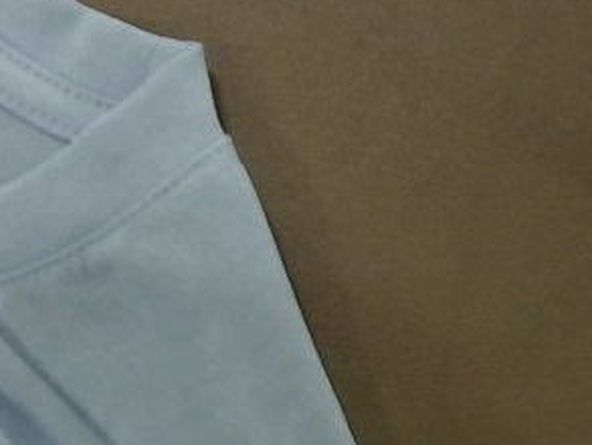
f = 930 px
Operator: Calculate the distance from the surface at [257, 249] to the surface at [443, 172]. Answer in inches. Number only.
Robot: 1.4
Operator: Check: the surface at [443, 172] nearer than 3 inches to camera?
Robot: no
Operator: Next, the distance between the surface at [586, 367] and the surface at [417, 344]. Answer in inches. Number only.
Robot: 1.1
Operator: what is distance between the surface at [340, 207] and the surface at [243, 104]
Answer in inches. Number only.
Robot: 1.1
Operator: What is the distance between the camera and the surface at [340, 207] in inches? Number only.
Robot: 6.6
